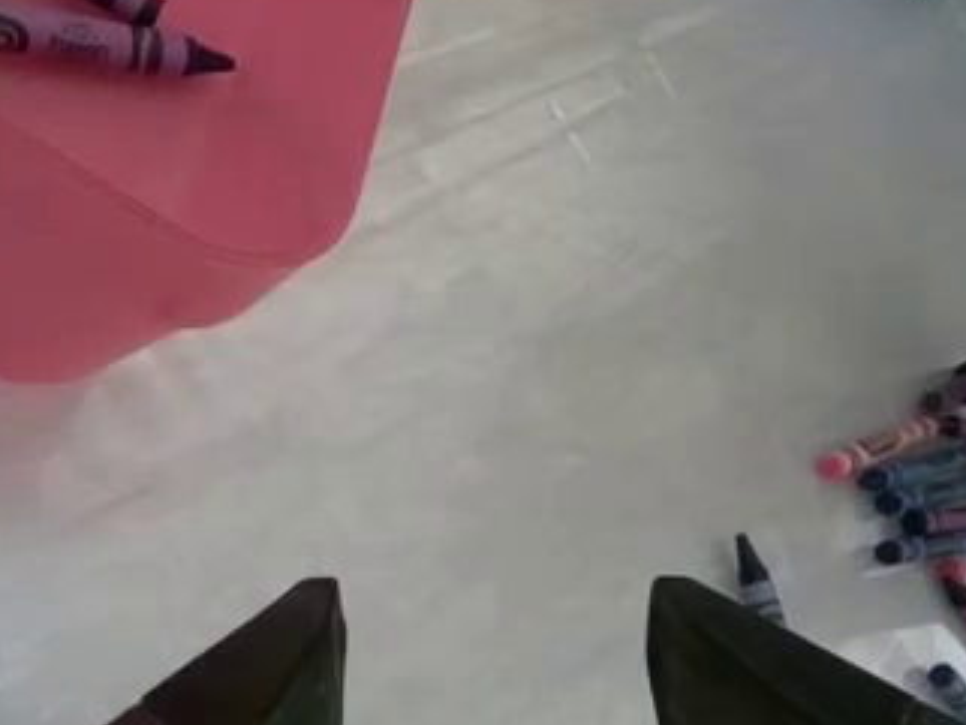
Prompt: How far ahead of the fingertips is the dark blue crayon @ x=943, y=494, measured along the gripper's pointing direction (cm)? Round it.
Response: approx. 23 centimeters

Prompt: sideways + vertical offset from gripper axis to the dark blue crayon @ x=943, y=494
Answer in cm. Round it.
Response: right: 18 centimeters; down: 8 centimeters

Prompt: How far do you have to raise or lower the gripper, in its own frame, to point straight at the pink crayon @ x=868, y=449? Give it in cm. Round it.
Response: down: 6 centimeters

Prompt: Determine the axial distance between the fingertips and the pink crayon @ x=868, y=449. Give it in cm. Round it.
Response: approx. 22 centimeters

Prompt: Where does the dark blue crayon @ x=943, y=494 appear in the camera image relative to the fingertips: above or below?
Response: above

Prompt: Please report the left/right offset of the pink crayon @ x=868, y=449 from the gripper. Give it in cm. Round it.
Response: right: 15 centimeters

